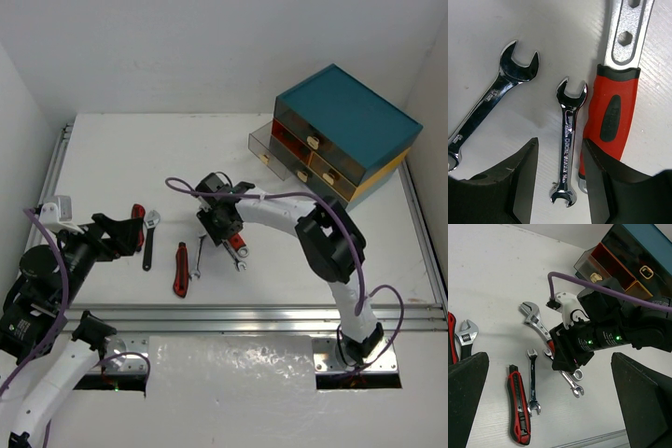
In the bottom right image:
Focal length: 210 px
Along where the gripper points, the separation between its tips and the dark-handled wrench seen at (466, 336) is 0.19 meters.
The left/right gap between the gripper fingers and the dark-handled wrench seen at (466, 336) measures 0.18 meters to the left.
